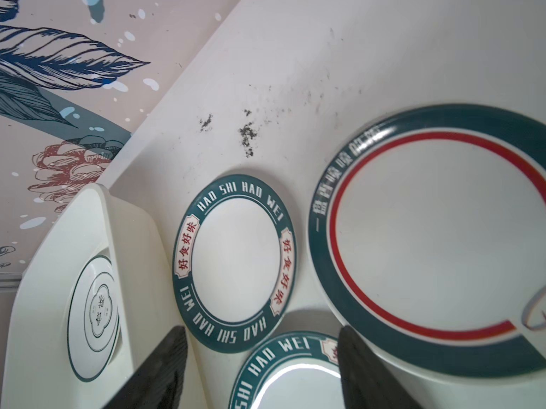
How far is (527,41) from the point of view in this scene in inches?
7.09

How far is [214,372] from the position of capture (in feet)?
0.839

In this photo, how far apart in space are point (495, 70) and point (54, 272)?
0.644 metres

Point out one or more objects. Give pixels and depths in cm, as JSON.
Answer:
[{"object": "red-ringed plate", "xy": [445, 235], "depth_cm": 18.3}]

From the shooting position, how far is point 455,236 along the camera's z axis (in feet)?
0.589

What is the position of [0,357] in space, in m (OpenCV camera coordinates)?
(-0.740, 0.390, 0.612)

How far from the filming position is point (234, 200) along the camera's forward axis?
28.5 centimetres

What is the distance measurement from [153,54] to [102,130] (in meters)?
0.186

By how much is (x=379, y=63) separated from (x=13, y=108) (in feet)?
1.840

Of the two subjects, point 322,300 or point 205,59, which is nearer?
point 322,300

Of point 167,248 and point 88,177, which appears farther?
point 88,177

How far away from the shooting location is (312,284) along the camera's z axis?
0.226 meters

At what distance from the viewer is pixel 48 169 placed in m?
0.482

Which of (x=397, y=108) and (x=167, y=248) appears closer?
(x=397, y=108)

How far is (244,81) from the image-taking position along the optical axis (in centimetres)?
33.0

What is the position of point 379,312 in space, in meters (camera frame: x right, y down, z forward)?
(0.082, 0.079, 0.189)

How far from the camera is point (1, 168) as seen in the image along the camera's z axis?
442 mm

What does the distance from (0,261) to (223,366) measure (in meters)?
0.802
